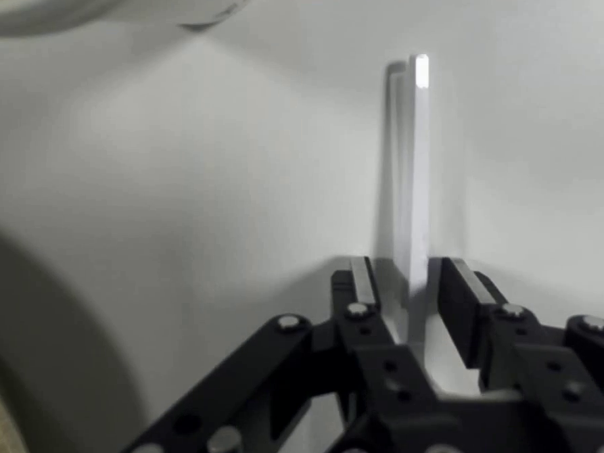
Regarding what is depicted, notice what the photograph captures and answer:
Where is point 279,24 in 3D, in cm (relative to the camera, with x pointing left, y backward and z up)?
(0.7, -14.9, 6.5)

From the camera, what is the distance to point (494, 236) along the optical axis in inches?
6.34

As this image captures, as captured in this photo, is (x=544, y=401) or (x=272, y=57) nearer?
(x=544, y=401)

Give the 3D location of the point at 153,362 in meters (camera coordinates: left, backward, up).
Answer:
(0.061, -0.192, -0.056)

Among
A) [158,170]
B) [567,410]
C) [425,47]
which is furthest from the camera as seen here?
[158,170]

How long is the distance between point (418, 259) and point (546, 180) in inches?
1.97

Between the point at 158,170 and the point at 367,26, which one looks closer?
the point at 367,26

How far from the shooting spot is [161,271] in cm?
18.0

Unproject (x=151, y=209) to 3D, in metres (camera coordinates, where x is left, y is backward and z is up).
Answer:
(0.055, -0.173, 0.006)

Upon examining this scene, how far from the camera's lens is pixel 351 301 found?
13.2 centimetres

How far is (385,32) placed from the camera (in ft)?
0.48

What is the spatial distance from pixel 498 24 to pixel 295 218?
9.0 cm

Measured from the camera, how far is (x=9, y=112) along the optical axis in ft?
0.55

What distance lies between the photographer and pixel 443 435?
74 mm

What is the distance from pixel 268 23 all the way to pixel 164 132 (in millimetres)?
51

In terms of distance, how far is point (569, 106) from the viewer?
0.15 m

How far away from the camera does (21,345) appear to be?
0.20 m

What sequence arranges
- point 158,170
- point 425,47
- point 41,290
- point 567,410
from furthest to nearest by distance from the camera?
point 41,290 → point 158,170 → point 425,47 → point 567,410

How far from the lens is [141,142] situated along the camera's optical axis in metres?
0.17

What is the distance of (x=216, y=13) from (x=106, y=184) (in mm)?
75

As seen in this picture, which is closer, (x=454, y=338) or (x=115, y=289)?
(x=454, y=338)

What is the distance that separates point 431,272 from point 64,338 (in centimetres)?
15.0

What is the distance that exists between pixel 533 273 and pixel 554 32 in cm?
8.0
